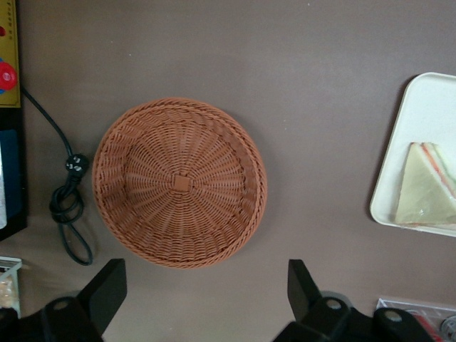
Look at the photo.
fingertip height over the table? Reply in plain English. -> The tips are 0.343 metres up.
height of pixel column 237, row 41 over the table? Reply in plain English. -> Its height is 0.000 metres.
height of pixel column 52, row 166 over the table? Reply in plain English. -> It's 0.000 metres up.
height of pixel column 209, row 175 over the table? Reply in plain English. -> Its height is 0.017 metres.
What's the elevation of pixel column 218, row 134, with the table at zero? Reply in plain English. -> It's 0.016 metres up.
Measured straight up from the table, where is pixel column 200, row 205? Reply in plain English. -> Its height is 0.016 metres.
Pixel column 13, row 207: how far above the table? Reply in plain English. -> Its height is 0.051 metres.
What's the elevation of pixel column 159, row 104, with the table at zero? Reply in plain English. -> It's 0.054 metres up.
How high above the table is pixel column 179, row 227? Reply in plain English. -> It's 0.016 metres up.
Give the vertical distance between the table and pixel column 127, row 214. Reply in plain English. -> Its height is 0.025 metres.
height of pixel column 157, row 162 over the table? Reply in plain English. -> Its height is 0.016 metres.
